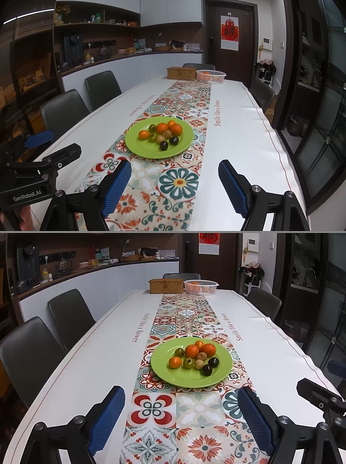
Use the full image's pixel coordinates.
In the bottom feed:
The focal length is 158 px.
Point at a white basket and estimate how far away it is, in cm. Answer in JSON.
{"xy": [200, 287], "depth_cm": 105.2}
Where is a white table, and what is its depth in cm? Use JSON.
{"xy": [86, 365], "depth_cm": 41.8}
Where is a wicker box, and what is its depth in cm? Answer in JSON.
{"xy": [166, 286], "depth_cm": 110.2}
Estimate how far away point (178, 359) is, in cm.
40.2
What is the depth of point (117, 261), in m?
1.904
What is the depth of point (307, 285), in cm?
206.5
